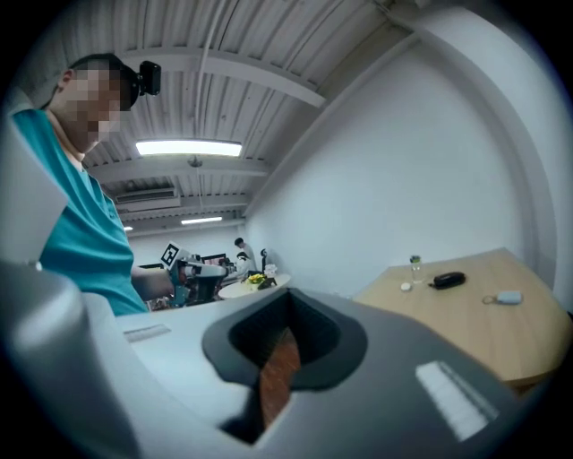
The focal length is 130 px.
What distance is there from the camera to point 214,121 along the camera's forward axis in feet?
4.261

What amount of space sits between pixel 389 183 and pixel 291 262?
6.207ft

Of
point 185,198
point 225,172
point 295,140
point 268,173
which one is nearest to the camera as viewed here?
point 295,140

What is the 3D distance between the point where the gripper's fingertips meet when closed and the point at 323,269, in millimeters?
1727

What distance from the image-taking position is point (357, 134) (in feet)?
3.366

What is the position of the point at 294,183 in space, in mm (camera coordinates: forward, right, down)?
(1949, 93, -629)

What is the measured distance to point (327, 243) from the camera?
1581 millimetres

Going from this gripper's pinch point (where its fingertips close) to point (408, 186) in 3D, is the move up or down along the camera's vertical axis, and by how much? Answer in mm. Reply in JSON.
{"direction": "up", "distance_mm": 342}

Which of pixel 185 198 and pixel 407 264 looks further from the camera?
pixel 185 198

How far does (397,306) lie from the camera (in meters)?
0.470

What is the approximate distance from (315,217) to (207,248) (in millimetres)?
4165

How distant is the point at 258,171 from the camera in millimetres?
2281

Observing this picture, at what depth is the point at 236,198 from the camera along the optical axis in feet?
11.720

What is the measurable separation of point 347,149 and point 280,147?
1171 mm

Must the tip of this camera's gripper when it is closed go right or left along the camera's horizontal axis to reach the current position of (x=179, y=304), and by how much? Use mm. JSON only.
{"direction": "left", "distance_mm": 253}

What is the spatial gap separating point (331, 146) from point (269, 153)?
1.285 meters

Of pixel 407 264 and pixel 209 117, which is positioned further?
pixel 209 117

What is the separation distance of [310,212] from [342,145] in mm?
890

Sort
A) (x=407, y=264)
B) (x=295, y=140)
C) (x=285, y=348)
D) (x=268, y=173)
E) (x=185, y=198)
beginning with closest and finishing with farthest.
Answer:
(x=407, y=264)
(x=285, y=348)
(x=295, y=140)
(x=268, y=173)
(x=185, y=198)

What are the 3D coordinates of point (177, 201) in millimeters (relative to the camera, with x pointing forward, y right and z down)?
(2456, -2409, -536)

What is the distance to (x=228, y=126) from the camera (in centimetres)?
145.4

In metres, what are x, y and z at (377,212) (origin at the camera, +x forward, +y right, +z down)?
(1.032, 0.766, -0.118)

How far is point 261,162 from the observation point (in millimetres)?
2340

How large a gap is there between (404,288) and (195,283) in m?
0.923

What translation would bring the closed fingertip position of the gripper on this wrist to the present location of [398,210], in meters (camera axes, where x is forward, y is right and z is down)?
(0.772, 0.873, -0.174)

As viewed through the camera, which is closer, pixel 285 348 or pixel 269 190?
pixel 285 348

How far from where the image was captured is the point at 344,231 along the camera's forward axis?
135.6cm
